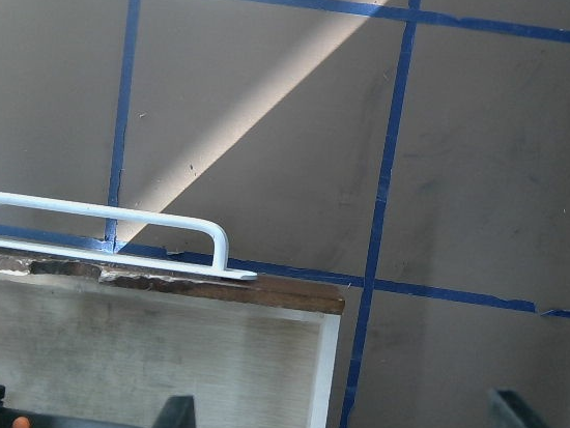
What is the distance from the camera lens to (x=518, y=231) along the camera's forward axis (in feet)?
1.38

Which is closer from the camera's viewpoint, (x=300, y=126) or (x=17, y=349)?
(x=17, y=349)

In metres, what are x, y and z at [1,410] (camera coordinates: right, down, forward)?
(-0.167, 0.116, 0.285)

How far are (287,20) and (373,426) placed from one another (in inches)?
14.82

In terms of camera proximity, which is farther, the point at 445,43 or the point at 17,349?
the point at 445,43

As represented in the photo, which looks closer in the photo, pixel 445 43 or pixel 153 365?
pixel 153 365

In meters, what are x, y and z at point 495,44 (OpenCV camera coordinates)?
(0.180, -0.145, 0.408)

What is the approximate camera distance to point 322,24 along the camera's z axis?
41.8cm

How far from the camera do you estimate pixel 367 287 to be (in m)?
0.43

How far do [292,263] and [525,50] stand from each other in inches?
10.75

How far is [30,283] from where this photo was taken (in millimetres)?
342

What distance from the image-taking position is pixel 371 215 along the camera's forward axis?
428 millimetres

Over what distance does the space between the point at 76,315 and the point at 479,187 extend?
34.0cm

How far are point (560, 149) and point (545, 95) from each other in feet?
0.16

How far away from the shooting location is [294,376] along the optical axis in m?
0.33

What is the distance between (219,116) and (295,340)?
0.21 meters

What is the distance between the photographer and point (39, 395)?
33.8cm

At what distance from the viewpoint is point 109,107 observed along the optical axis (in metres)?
0.44

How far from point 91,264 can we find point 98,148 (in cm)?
18.3

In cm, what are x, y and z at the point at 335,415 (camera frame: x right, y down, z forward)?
(4.7, 18.9, 44.6)

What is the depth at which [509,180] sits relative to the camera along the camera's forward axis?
16.41 inches
